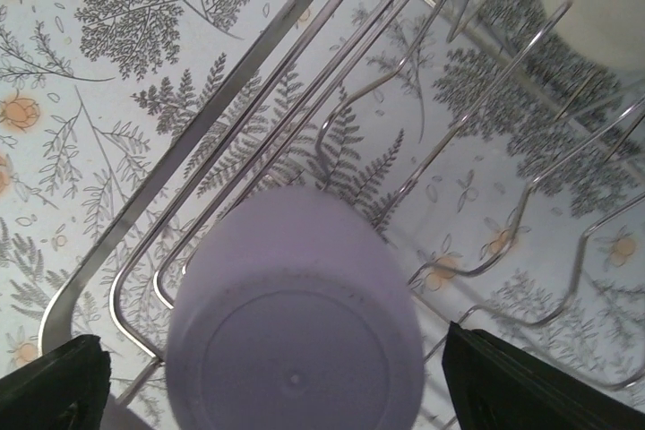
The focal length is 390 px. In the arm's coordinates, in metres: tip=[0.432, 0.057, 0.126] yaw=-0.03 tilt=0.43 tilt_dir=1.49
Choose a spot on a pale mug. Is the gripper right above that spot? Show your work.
Pale mug: pixel (612, 31)
Where the gripper would land: (284, 355)
Offset right in the image: about 0.131 m
Offset up in the image: about 0.105 m
Image right, in the arm's axes = (cos(yaw), sin(yaw)) = (cos(-0.03), sin(-0.03)) = (1.000, -0.030)
Image up, in the arm's axes = (-sin(yaw), cos(yaw)) = (0.030, 1.000)
Move = offset right * image right + offset up * image up = 0.131 * (1.000, -0.030) + 0.105 * (0.030, 1.000) = (0.134, 0.101) m
New position = tip + move = (0.432, 0.057) + (0.134, 0.101) = (0.566, 0.158) m
Length of the move = sqrt(0.134^2 + 0.101^2) = 0.168 m
Lined up (within 0.02 m)? 0.168 >= 0.02, so no
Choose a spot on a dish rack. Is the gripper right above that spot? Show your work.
Dish rack: pixel (164, 170)
Where the gripper would land: (284, 355)
Offset right in the image: about -0.064 m
Offset up in the image: about 0.058 m
Image right, in the arm's axes = (cos(yaw), sin(yaw)) = (cos(-0.03), sin(-0.03)) = (1.000, -0.030)
Image up, in the arm's axes = (-sin(yaw), cos(yaw)) = (0.030, 1.000)
Move = offset right * image right + offset up * image up = -0.064 * (1.000, -0.030) + 0.058 * (0.030, 1.000) = (-0.062, 0.060) m
New position = tip + move = (0.432, 0.057) + (-0.062, 0.060) = (0.370, 0.117) m
Length of the move = sqrt((-0.062)^2 + 0.060^2) = 0.086 m
Lined up (within 0.02 m)? 0.086 >= 0.02, so no
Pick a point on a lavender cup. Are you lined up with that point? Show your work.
Lavender cup: pixel (294, 313)
Where the gripper would land: (284, 355)
Offset right in the image: about 0.002 m
Offset up in the image: about 0.013 m
Image right, in the arm's axes = (cos(yaw), sin(yaw)) = (cos(-0.03), sin(-0.03)) = (1.000, -0.030)
Image up, in the arm's axes = (-sin(yaw), cos(yaw)) = (0.030, 1.000)
Move = offset right * image right + offset up * image up = 0.002 * (1.000, -0.030) + 0.013 * (0.030, 1.000) = (0.002, 0.013) m
New position = tip + move = (0.432, 0.057) + (0.002, 0.013) = (0.434, 0.070) m
Length of the move = sqrt(0.002^2 + 0.013^2) = 0.013 m
Lined up (within 0.02 m)? 0.013 < 0.02, so yes
